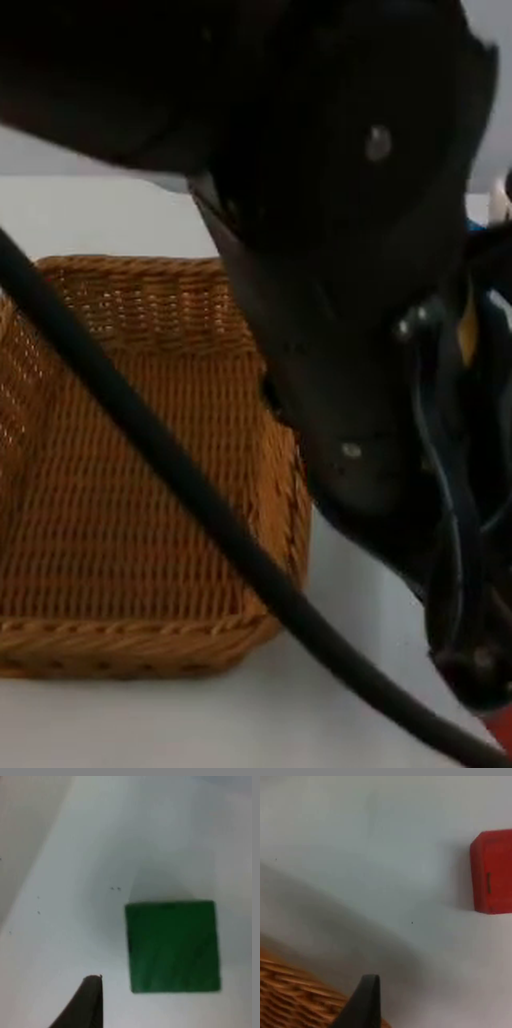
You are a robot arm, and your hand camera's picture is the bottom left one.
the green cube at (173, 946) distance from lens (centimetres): 17.3
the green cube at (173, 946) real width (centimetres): 4.8
